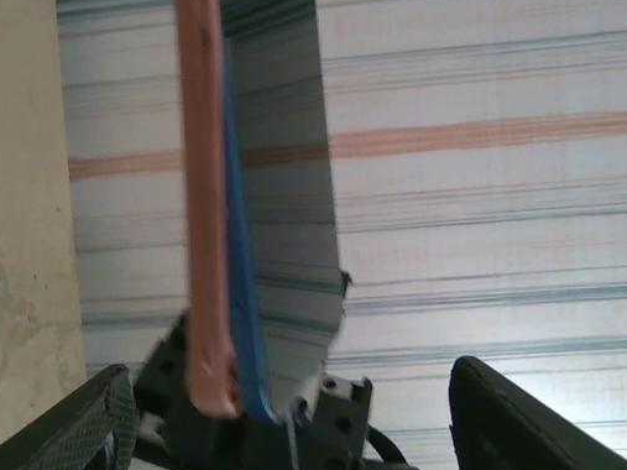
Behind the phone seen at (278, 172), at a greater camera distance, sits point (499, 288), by 0.569m.
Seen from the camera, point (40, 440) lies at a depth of 0.063m.
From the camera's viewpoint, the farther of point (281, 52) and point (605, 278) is point (605, 278).
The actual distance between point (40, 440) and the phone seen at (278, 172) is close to 0.071m.
